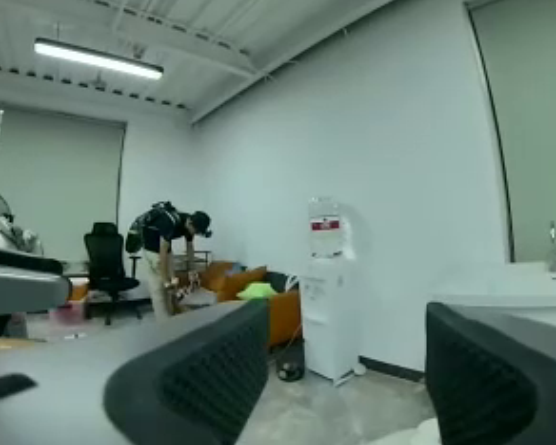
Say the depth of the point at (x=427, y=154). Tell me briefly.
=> 1.55 m or so.
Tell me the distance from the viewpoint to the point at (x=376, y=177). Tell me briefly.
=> 1.84 m.
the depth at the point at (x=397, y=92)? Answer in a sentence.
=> It's 1.66 m away.
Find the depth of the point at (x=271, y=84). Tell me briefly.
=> Maybe 2.74 m.
